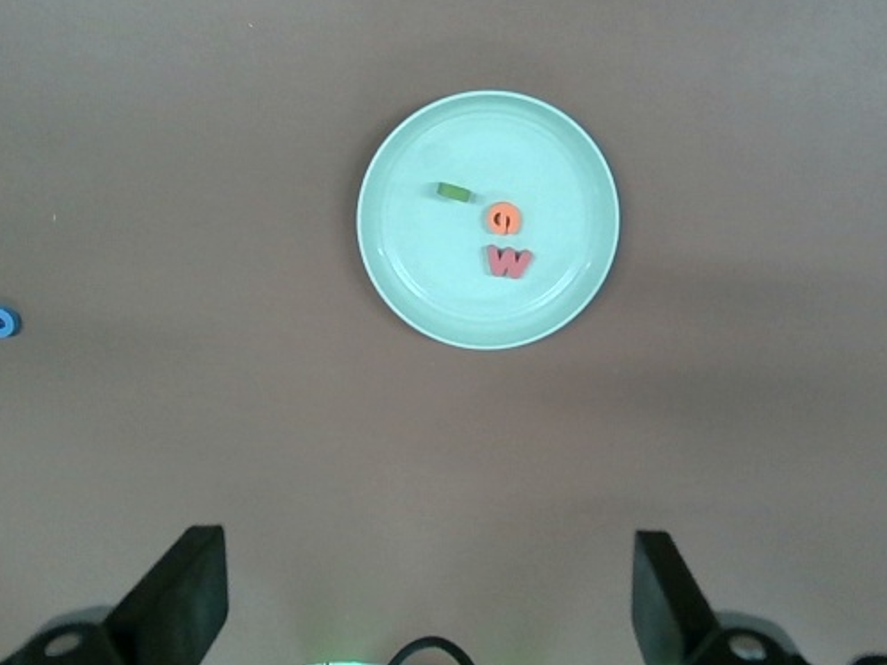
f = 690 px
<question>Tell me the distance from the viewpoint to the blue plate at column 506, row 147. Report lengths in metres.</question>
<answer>The blue plate at column 506, row 147 sits about 0.526 m away.</answer>
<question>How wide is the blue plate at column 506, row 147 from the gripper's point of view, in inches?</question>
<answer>I'd put it at 7.8 in.</answer>
